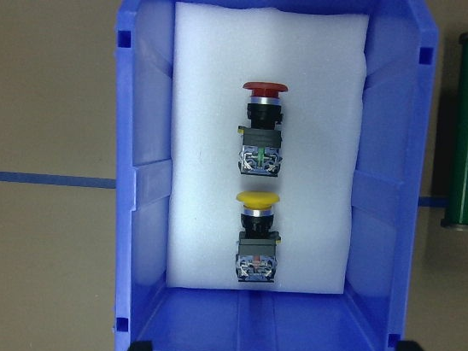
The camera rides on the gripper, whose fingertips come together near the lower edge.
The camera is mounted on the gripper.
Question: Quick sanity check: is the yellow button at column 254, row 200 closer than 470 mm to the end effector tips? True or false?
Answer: True

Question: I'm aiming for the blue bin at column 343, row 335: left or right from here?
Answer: Right

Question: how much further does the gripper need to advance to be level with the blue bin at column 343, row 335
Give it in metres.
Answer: Approximately 0.156 m

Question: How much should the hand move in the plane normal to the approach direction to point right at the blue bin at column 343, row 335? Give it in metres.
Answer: 0.065 m right, 0.065 m down

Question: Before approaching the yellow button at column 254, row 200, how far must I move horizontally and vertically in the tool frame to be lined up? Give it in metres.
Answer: 0.007 m left, 0.042 m up

